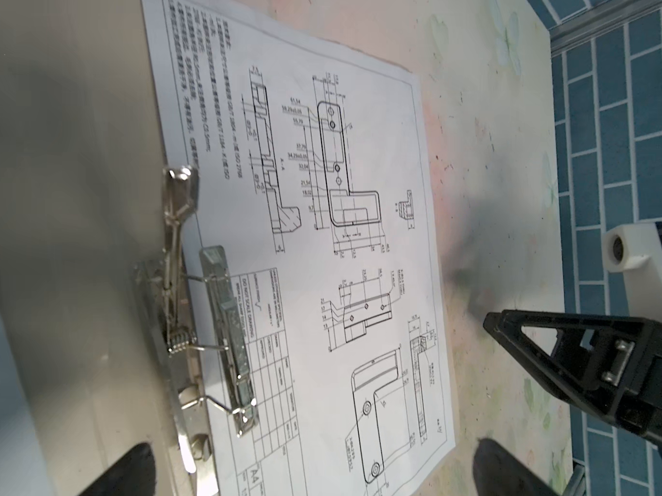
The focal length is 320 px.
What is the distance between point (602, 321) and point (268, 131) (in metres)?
0.237

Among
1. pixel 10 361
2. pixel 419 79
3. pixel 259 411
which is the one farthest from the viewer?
pixel 419 79

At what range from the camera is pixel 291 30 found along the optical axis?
190 mm

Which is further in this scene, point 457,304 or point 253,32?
point 457,304

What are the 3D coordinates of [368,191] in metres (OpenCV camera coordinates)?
(0.025, -0.035, 0.228)

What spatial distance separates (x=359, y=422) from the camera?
0.207m

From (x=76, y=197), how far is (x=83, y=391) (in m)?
0.065

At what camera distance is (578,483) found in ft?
1.938

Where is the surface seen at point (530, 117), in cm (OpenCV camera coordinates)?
(29.3, -17.8, 50.5)

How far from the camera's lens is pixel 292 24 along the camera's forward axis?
0.190 metres

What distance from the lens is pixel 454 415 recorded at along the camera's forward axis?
0.296 metres

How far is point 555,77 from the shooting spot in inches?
25.83

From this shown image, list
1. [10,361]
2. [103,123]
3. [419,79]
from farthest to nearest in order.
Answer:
[419,79] > [103,123] > [10,361]

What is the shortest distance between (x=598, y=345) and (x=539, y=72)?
0.483 m

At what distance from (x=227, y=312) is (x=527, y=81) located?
54.7 centimetres

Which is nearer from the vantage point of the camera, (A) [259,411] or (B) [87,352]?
(B) [87,352]

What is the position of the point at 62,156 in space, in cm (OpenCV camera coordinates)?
(-9.4, -3.0, 11.0)

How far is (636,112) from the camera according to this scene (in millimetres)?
575

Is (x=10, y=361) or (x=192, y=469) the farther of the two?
(x=192, y=469)

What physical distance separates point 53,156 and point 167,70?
5.7 cm

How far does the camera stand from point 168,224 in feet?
0.428

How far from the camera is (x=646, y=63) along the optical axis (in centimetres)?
56.7

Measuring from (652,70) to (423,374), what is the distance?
639mm
